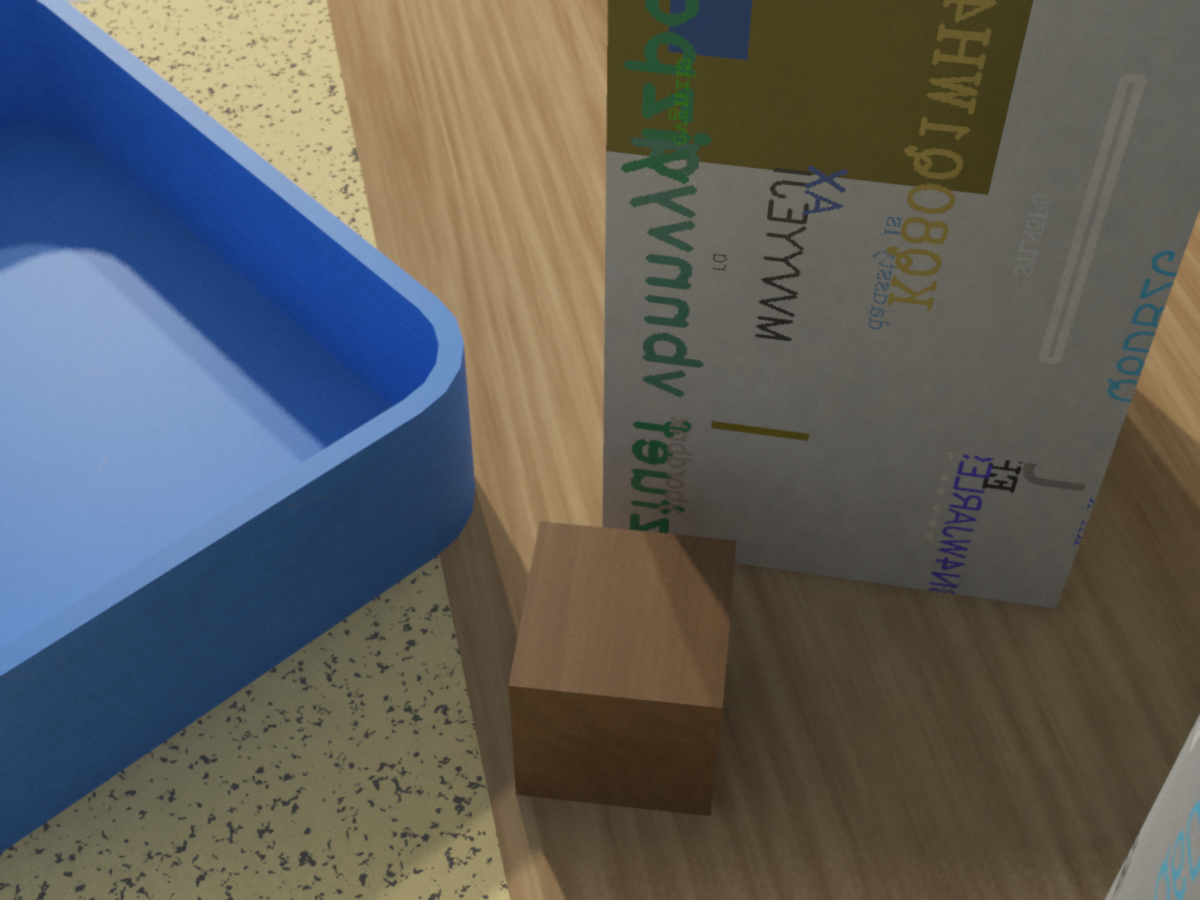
<question>What's the minimum gripper opening that fits around the block seen at (622, 668)?</question>
<answer>To fit around the block seen at (622, 668), the fingers should spread 1.1 inches.</answer>
<question>Roughly how long would you say the block seen at (622, 668) is?</question>
<answer>The maximum extent of the block seen at (622, 668) is roughly 1.6 inches.</answer>
<question>distance camera the block seen at (622, 668)</question>
<answer>The camera sees the block seen at (622, 668) at a depth of 8.6 inches.</answer>
